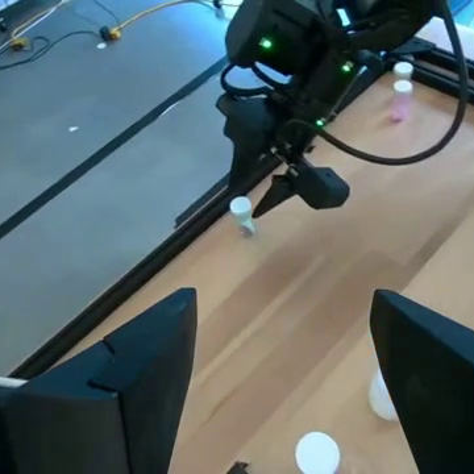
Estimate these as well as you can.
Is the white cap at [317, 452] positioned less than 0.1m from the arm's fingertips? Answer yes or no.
no
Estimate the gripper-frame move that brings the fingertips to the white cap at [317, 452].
right: 0.033m / down: 0.151m / forward: 0.100m
